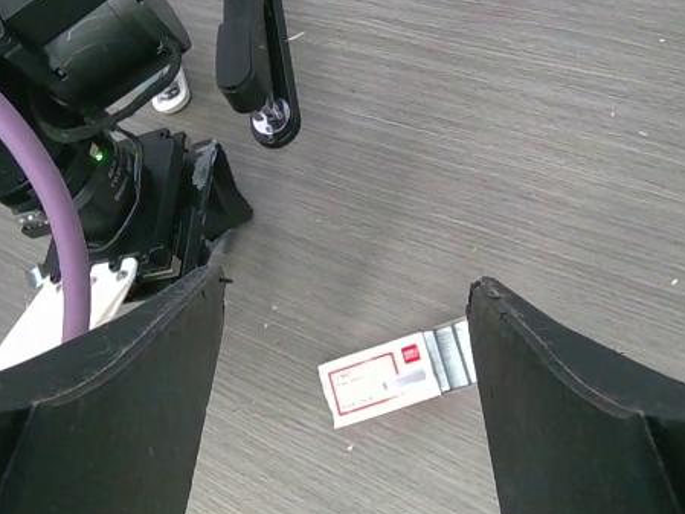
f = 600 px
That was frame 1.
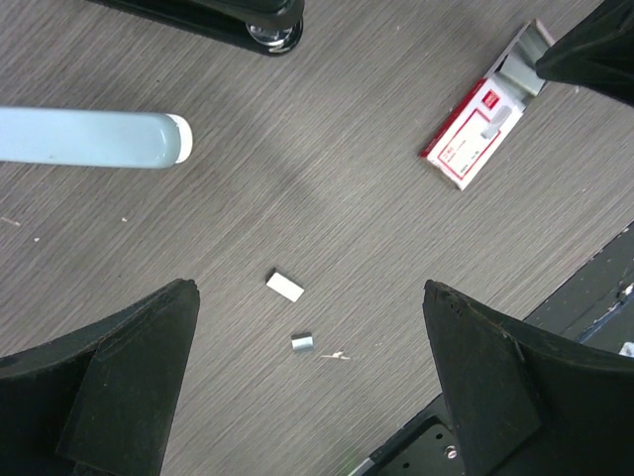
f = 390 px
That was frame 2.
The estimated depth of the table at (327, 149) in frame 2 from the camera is 266 millimetres.
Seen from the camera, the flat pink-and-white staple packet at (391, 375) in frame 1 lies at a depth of 358 millimetres.
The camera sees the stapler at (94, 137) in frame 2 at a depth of 192 millimetres.
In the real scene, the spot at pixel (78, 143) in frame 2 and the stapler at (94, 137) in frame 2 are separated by 9 millimetres, point to point.
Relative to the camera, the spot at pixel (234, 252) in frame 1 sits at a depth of 420 millimetres.
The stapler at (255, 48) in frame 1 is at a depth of 378 millimetres.
